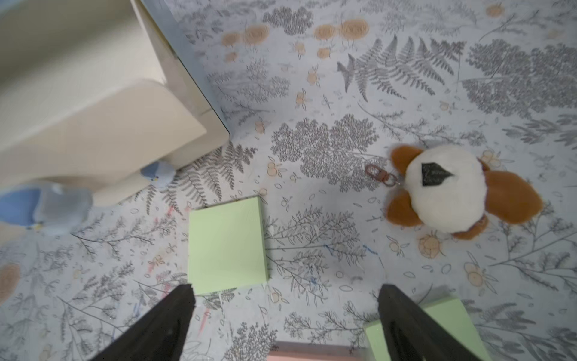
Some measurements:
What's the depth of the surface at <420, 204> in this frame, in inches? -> 6.7 inches
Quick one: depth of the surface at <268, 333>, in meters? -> 0.178 meters
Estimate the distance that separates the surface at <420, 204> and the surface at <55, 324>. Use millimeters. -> 374 millimeters
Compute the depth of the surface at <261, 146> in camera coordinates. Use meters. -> 0.245 meters
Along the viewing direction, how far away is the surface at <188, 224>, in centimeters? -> 22.5 centimeters
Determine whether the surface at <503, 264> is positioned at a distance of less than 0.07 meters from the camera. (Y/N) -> N
